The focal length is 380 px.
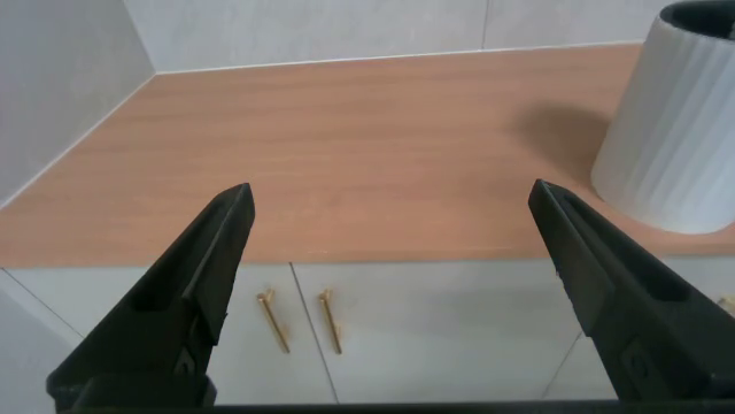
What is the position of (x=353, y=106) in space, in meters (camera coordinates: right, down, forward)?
(-0.021, -0.187, 0.679)

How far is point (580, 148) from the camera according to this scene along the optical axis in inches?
20.83

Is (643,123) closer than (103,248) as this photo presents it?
Yes

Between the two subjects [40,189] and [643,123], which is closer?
[643,123]

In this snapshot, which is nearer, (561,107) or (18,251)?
(18,251)

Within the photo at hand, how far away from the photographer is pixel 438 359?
617 millimetres

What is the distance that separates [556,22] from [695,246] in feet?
1.93

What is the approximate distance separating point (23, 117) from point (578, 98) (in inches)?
36.04

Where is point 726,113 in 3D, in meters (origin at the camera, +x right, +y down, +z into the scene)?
(0.308, -0.082, 0.314)

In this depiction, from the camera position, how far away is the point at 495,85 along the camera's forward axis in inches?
27.63

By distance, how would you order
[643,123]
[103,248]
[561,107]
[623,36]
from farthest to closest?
[623,36] > [561,107] > [103,248] > [643,123]

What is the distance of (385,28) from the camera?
31.74 inches

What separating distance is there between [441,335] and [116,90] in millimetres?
801

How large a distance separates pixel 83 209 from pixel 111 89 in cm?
36.4

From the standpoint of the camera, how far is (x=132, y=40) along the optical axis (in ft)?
2.70

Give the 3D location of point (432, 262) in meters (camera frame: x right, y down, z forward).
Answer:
(0.073, 0.057, 0.407)

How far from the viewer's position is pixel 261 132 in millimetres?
640

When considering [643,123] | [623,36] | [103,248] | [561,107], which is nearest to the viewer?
[643,123]

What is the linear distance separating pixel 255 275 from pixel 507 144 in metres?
0.40

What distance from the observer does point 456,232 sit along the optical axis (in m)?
0.43

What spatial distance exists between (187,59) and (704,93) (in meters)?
0.93

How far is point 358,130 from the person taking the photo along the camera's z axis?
0.61 meters

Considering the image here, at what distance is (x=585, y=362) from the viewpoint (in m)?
0.62
